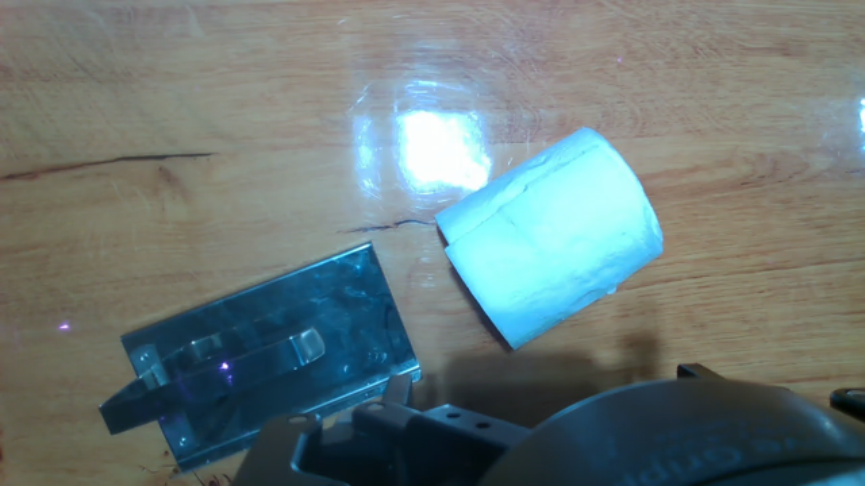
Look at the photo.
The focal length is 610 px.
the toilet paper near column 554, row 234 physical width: 10.8cm
